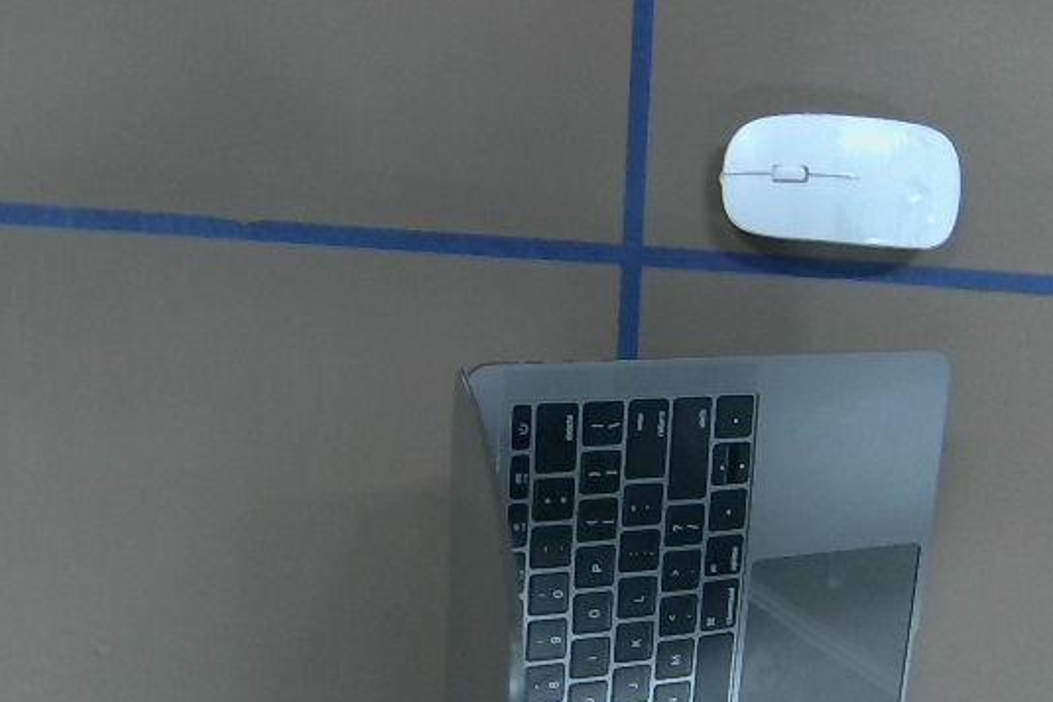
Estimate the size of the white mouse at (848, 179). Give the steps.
True size ≈ 10.9 cm
Opposite edges: (723, 169), (959, 189)
Apparent size = √((959 − 723)² + (189 − 169)²) = 237 px
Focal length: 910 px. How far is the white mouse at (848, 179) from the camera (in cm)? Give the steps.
Depth = focal length × true size / apparent size = 910 × 10.9 / 237 = 41.9 cm
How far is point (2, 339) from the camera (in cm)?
41.4
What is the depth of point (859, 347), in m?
0.44
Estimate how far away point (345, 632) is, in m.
0.43
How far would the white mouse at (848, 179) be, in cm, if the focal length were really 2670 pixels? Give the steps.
Depth = focal length × true size / apparent size = 2670 × 10.9 / 237 = 122.8 cm
